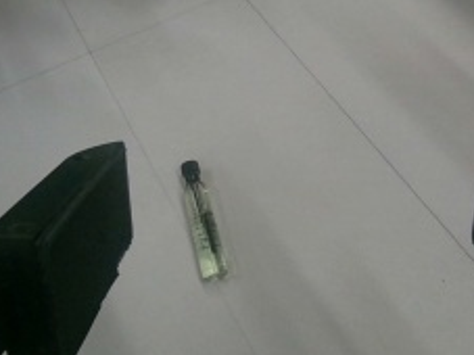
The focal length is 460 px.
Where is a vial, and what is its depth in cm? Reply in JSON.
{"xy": [203, 218], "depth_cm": 18.7}
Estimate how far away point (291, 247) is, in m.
0.19
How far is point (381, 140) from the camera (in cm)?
21.4
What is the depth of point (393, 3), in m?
0.26
